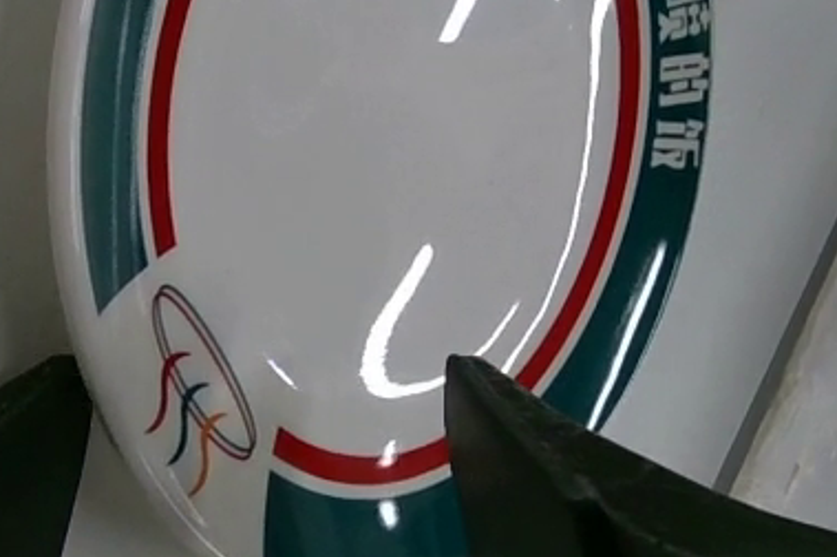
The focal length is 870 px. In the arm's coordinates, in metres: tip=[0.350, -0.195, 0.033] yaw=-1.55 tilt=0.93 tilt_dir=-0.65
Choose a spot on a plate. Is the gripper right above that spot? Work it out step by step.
Plate: at (396, 135)
Going straight down, the gripper lands at: (212, 356)
Offset right in the image ≈ 0.052 m
Offset up in the image ≈ 0.038 m
Image right, in the arm's axes = (cos(yaw), sin(yaw)) = (cos(-1.55), sin(-1.55)) = (0.021, -1.000)
Image up, in the arm's axes = (-sin(yaw), cos(yaw)) = (1.000, 0.021)
Move = offset right × image right + offset up × image up = 0.052 × (0.021, -1.000) + 0.038 × (1.000, 0.021) = (0.039, -0.051) m
Goal = tip + move = (0.350, -0.195) + (0.039, -0.051) = (0.389, -0.246) m
Length of the move = √(0.039² + (-0.051)²) = 0.064 m
Lined up (within 0.02 m)? 0.064 ≥ 0.02, so no
